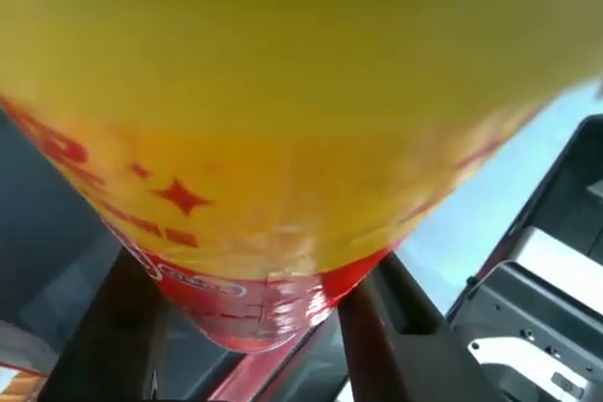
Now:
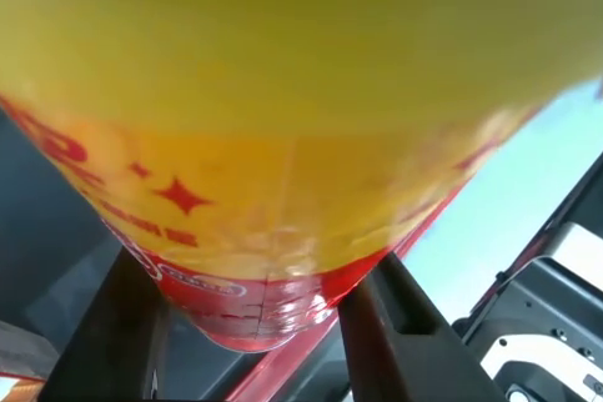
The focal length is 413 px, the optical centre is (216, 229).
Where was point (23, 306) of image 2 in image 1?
[15, 310]
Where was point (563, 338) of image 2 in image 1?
[531, 339]
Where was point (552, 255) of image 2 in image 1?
[516, 259]
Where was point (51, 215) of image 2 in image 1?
[43, 222]
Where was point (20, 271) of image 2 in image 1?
[13, 276]
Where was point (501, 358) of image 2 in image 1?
hidden
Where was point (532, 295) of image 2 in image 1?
[500, 298]
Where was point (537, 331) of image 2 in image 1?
[506, 333]
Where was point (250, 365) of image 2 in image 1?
[235, 362]
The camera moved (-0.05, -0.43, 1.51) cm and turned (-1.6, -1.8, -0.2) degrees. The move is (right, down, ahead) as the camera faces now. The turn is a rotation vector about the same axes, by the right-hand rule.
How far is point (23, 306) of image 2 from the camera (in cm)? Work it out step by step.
Match in image 1: (15, 310)
Lens distortion: small
Without the rotation = (15, 310) rotated by (1.6, 1.8, 0.2) degrees = (32, 296)
Shift in y = 296 - 306 = -10 px
Pixels from centre = 296 - 229 = 67 px
Depth = (focal length * move down - pixels from centre * move ahead) / shift = (413 * (-0.43) - 67 * 1.51) / (-10) = (-177.59 - 101.17) / (-10) = -278.76 / (-10) = 27.9 cm
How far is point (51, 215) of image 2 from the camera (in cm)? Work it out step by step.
Match in image 1: (43, 222)
Lens distortion: small
Without the rotation = (43, 222) rotated by (1.6, 1.8, 0.2) degrees = (58, 210)
Shift in x = 58 - 51 = 7 px, too small to triangulate
Estimated depth ≈ 29.9 cm
